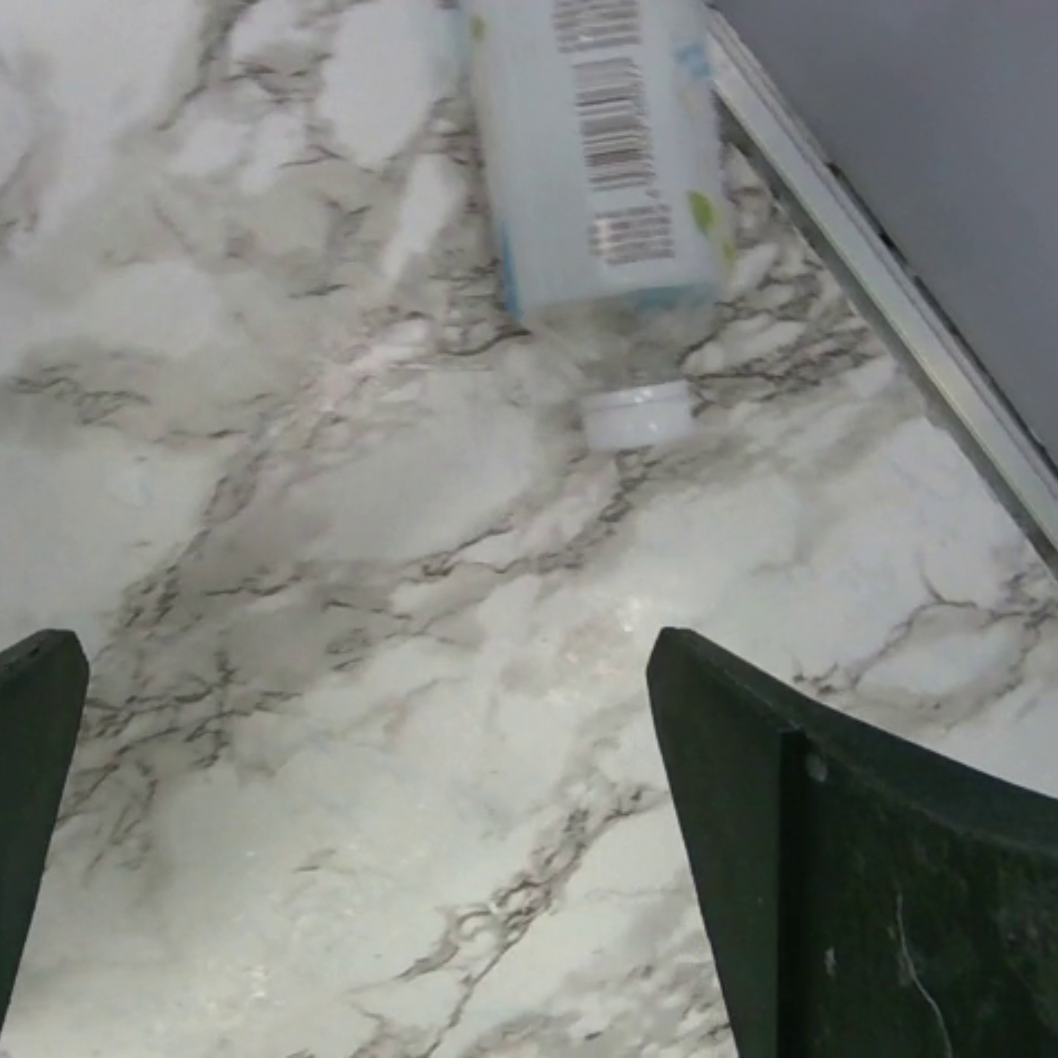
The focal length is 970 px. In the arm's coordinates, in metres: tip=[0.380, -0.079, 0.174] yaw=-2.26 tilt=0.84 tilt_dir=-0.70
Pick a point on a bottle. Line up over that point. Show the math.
Bottle: at (590, 63)
Spot straight below the gripper: (372, 569)
Offset right in the image ≈ 0.057 m
Offset up in the image ≈ 0.131 m
Image right, in the arm's axes = (cos(yaw), sin(yaw)) = (cos(-2.26), sin(-2.26)) = (-0.636, -0.772)
Image up, in the arm's axes = (-sin(yaw), cos(yaw)) = (0.772, -0.636)
Move = offset right × image right + offset up × image up = 0.057 × (-0.636, -0.772) + 0.131 × (0.772, -0.636) = (0.065, -0.127) m
New position = tip + move = (0.380, -0.079) + (0.065, -0.127) = (0.445, -0.206) m
Distance to move = √(0.065² + (-0.127)²) = 0.143 m
Lined up to begin with (within 0.02 m)? 0.143 ≥ 0.02, so no
